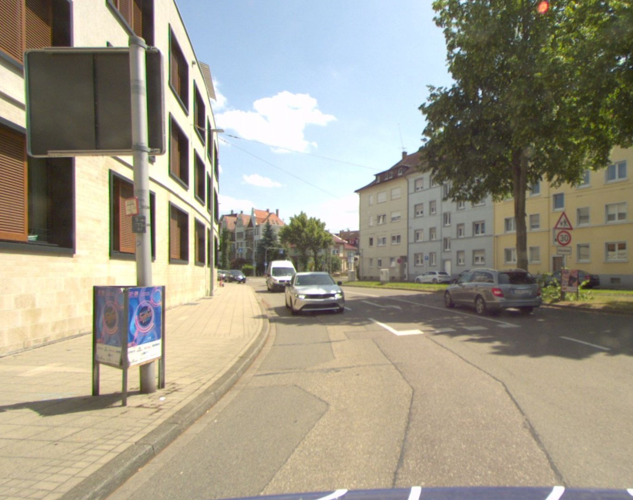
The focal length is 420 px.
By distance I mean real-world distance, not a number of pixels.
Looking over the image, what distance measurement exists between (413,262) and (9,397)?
4748cm

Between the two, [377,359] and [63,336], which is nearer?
[377,359]

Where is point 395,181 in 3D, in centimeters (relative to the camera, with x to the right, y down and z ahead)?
(1105, -915, 5601)

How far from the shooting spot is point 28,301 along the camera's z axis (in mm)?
8682

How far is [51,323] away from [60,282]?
0.80 meters

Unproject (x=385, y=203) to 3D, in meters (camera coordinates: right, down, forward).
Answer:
(10.13, -6.37, 58.10)

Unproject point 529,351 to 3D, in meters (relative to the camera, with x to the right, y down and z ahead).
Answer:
(3.99, 1.87, 7.05)

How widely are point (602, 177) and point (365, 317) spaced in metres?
26.3

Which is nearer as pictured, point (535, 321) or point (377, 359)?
point (377, 359)

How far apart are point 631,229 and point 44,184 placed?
32517 mm

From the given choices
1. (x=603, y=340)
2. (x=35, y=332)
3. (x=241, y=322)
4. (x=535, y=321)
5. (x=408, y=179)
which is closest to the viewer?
(x=603, y=340)

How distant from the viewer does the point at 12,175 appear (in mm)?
8724

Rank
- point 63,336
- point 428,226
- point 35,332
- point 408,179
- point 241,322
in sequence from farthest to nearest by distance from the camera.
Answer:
point 408,179
point 428,226
point 241,322
point 63,336
point 35,332

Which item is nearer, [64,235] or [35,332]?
[35,332]

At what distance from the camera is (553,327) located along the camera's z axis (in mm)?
9434

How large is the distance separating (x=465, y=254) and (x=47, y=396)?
1635 inches

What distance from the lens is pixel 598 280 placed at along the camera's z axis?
25324mm

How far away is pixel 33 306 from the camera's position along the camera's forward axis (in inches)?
347

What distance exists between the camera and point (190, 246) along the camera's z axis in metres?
19.3

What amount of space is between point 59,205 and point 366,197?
55.1 m

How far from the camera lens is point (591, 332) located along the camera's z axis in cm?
842

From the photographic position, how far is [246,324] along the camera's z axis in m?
12.7

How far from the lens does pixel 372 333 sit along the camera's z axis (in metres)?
10.6
